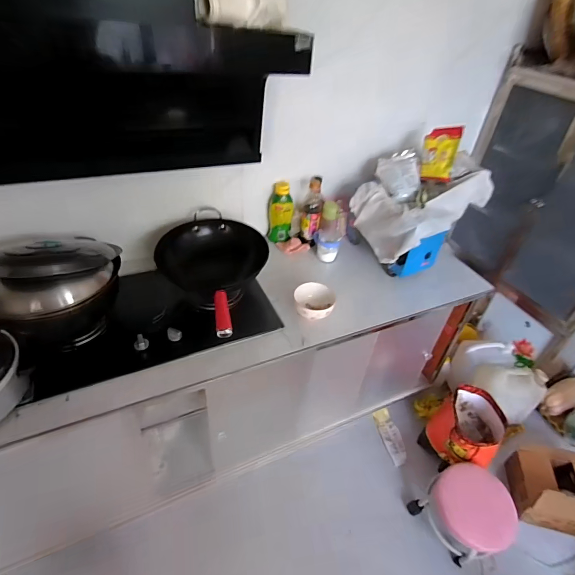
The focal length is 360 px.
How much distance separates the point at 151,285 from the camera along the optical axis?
1106mm

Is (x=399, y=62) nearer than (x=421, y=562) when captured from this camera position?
No

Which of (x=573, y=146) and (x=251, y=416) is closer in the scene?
(x=573, y=146)

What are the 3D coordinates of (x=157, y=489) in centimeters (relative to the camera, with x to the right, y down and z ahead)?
(-47.7, 74.6, 138.6)

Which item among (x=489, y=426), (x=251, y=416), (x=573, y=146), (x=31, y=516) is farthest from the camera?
(x=251, y=416)

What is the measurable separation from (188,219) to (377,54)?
1.146 metres

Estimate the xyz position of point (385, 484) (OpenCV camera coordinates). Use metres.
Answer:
(0.417, 0.828, 1.548)

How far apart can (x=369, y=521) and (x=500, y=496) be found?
52.6cm

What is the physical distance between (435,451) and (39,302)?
1523 mm

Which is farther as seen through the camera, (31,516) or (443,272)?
(443,272)

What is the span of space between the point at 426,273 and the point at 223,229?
33.42 inches

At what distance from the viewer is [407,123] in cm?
173.6

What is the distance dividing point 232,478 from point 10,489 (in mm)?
800

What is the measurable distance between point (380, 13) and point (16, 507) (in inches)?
87.27

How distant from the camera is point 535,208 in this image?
148.1 cm

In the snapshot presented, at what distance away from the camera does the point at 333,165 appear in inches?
77.31

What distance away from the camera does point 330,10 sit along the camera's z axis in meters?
1.560

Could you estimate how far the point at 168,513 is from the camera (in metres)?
1.392

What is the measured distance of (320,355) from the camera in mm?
1700

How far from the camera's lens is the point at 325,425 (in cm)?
170.3

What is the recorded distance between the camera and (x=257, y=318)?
3.938 feet

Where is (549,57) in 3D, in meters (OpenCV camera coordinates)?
(0.997, -0.872, 1.326)

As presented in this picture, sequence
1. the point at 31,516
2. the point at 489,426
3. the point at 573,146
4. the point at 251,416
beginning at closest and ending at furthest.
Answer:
the point at 31,516 < the point at 573,146 < the point at 489,426 < the point at 251,416
